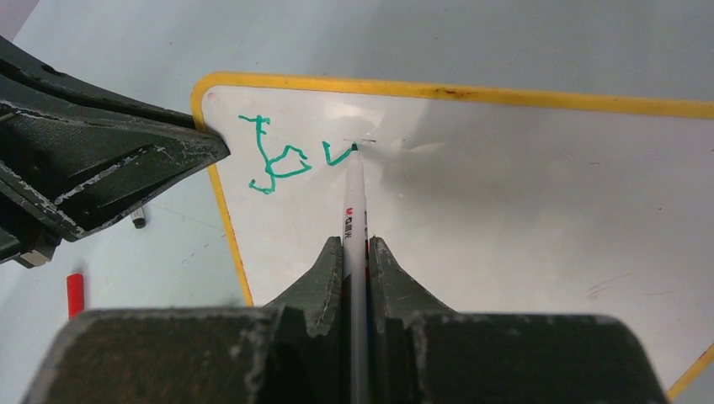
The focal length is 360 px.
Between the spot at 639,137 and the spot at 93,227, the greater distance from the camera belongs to the spot at 93,227.
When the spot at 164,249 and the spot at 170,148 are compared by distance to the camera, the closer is the spot at 170,148.
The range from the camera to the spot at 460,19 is 14.4 inches.
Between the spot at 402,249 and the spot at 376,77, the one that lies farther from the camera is the spot at 376,77.
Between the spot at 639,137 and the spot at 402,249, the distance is 4.9 inches.
